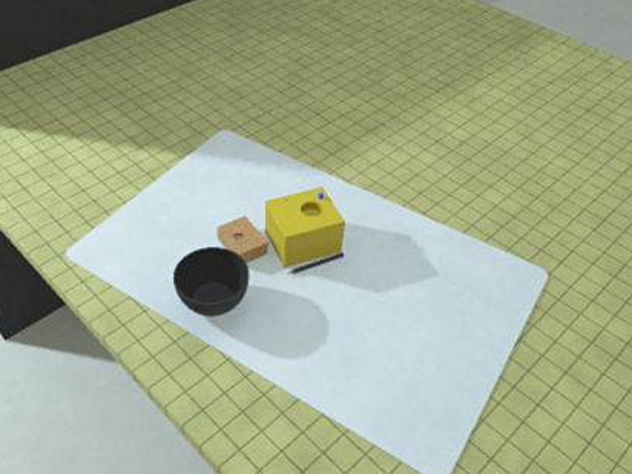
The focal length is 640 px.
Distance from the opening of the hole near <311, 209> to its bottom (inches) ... 0.6
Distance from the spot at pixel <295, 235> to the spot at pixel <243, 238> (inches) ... 3.4
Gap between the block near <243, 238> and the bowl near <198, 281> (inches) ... 0.9
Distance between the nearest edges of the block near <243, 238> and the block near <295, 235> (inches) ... 0.5
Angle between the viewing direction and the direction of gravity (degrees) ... 45
